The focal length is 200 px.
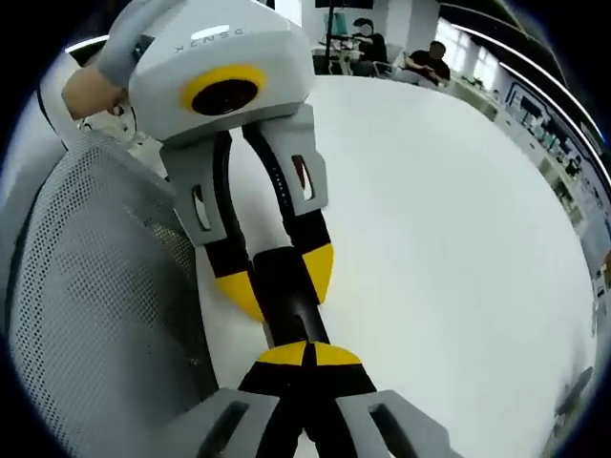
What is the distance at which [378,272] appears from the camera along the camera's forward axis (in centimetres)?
17.7

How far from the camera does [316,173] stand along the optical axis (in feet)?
0.401

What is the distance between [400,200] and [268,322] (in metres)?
0.195

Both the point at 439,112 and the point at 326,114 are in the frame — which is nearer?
the point at 326,114

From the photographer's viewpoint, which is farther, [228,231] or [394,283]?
[394,283]

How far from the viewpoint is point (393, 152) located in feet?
0.880

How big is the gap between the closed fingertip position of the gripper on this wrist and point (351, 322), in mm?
40

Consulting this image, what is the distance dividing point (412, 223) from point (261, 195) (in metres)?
0.175

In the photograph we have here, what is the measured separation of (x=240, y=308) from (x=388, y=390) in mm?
139

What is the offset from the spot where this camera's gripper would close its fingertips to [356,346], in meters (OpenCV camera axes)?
(0.029, 0.030, 0.018)

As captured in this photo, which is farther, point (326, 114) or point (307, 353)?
point (326, 114)

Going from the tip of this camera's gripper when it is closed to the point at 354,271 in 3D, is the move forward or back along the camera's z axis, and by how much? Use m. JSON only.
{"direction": "forward", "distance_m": 0.050}

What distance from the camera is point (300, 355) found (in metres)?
0.088

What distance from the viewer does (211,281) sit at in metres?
0.173

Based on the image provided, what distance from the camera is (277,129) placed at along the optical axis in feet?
0.344

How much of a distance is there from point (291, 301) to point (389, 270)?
0.095 metres

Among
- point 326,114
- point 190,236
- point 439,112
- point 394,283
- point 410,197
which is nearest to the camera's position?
point 190,236

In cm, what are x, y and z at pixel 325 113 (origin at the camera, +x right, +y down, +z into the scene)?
(3.5, -24.9, 32.8)

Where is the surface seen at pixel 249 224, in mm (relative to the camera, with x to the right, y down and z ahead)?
(-59, -18, 202)

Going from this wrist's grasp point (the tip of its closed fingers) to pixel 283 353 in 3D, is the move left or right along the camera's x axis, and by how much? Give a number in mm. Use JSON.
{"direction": "left", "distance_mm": 23}

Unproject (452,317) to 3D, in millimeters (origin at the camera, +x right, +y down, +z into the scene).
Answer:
(143, 74, 150)

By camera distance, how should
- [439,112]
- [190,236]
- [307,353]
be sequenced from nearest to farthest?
1. [307,353]
2. [190,236]
3. [439,112]

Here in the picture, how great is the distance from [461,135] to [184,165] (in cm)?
56.4

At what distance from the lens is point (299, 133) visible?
0.109 metres

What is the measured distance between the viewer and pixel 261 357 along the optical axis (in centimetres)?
8.4

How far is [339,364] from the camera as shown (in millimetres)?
80

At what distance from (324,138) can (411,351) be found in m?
0.297
